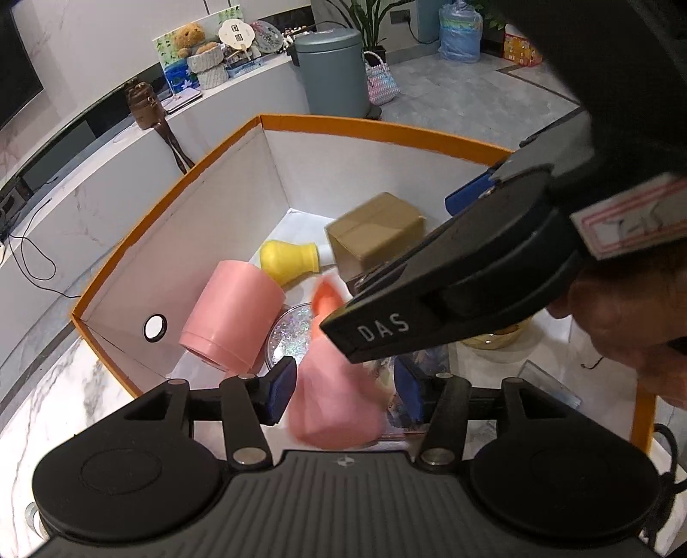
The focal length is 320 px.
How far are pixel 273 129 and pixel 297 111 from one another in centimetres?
110.2

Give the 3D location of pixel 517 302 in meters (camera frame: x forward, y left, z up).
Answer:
(0.062, -0.037, -0.004)

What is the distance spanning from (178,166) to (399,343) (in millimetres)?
1185

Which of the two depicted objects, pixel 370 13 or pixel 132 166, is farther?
pixel 370 13

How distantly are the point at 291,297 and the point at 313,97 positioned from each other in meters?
1.08

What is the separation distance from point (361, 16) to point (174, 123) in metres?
0.95

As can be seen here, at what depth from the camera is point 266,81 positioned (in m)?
1.00

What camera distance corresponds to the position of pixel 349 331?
0.10 metres

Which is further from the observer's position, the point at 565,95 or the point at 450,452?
the point at 565,95

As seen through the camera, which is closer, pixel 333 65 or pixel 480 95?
pixel 333 65

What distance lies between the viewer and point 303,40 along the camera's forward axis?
2.857ft

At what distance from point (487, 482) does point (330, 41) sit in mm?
1154

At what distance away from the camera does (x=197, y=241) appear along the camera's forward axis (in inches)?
8.88

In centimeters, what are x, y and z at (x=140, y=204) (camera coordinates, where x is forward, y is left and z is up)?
(97.0, 75.1, 29.3)

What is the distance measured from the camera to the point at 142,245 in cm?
18.1

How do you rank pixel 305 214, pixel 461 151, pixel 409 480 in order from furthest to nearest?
pixel 305 214 > pixel 461 151 > pixel 409 480

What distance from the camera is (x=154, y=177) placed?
0.95m

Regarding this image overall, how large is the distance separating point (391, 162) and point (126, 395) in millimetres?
292

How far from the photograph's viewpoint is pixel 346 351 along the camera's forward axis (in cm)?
10.8

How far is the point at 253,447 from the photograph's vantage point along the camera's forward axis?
0.206 feet

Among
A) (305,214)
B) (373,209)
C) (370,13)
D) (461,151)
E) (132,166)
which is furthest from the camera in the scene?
(370,13)

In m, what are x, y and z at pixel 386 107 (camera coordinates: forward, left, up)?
(1.237, -0.176, 0.769)

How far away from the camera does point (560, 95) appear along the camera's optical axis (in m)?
1.27
